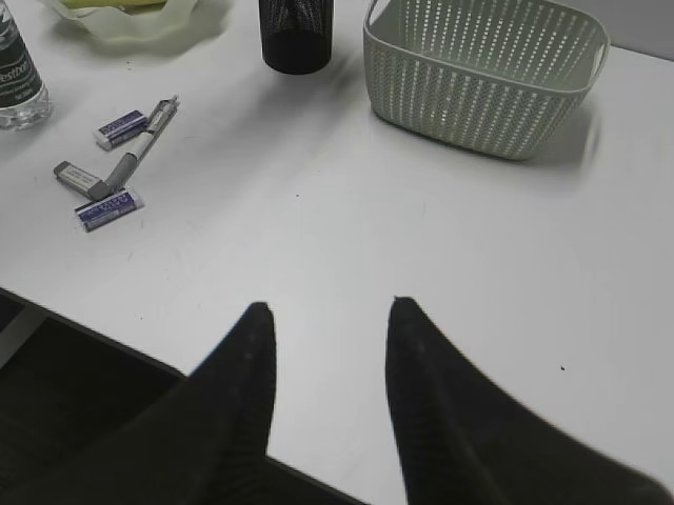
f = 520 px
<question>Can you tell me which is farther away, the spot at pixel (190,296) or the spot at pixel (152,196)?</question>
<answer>The spot at pixel (152,196).</answer>
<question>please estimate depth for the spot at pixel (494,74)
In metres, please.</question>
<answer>Approximately 0.562 m.</answer>
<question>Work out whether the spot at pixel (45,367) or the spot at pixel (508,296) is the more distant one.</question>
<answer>The spot at pixel (45,367).</answer>
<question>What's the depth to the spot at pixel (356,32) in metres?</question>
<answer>Approximately 0.610 m.</answer>
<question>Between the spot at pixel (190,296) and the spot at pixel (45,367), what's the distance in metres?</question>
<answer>Approximately 0.856 m.</answer>
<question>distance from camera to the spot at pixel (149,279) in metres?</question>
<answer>Approximately 0.388 m.</answer>
